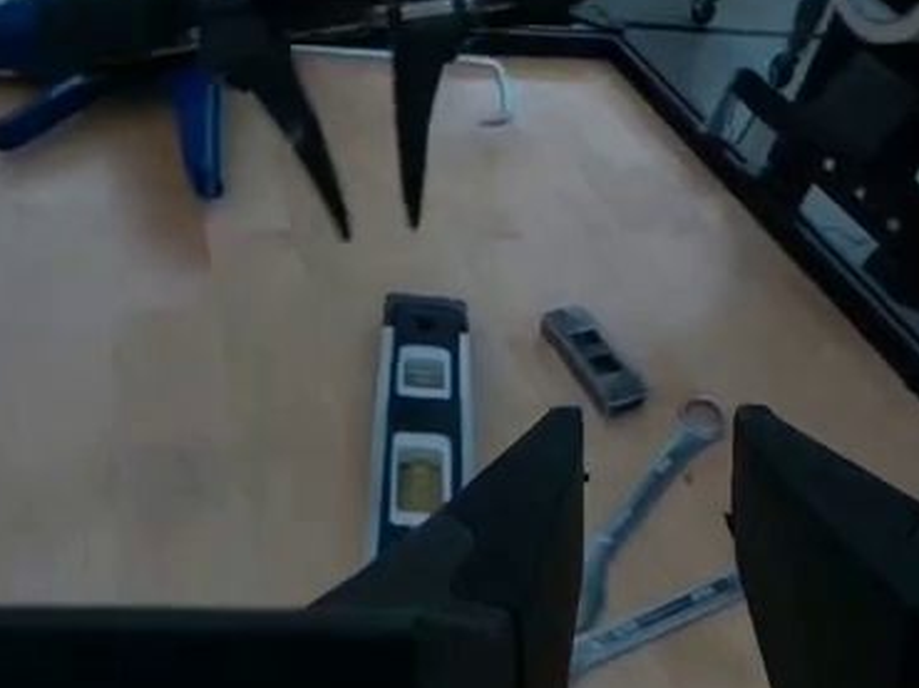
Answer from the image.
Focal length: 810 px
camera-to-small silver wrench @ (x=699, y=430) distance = 38.7 cm
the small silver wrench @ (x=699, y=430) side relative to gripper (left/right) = right
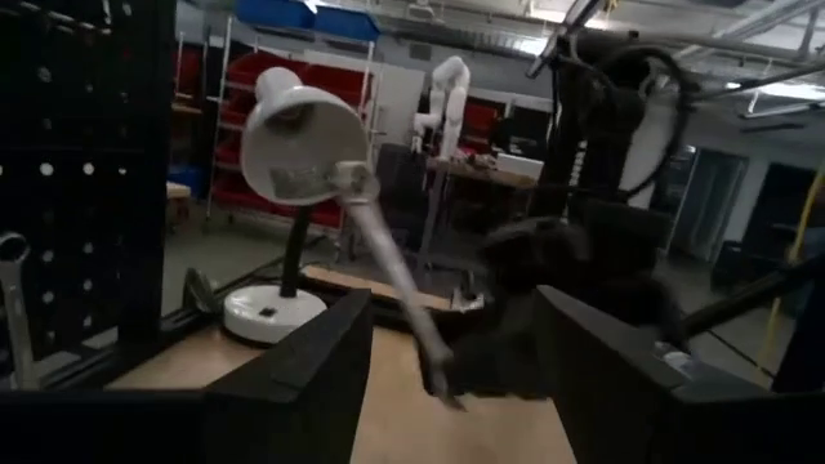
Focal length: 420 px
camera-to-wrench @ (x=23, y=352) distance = 28.8 cm
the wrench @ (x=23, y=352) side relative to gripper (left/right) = left
